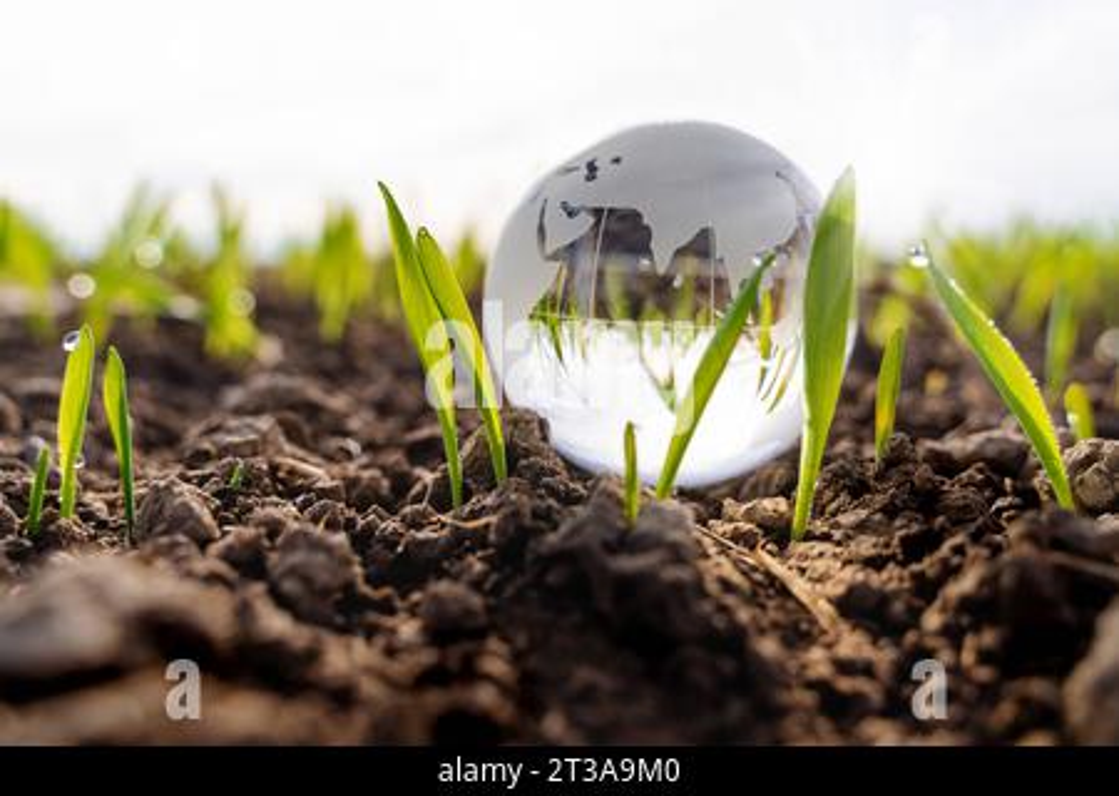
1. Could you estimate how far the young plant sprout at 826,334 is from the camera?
about 0.306 m
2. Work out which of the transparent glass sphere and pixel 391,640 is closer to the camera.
pixel 391,640
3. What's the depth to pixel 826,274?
about 0.303 m
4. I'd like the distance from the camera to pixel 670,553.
about 0.273 m
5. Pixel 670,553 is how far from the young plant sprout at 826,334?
about 0.055 m
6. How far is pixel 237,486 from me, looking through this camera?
about 0.344 m
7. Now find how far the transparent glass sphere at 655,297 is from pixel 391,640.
about 0.086 m
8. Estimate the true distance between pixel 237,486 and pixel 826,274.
about 0.116 m
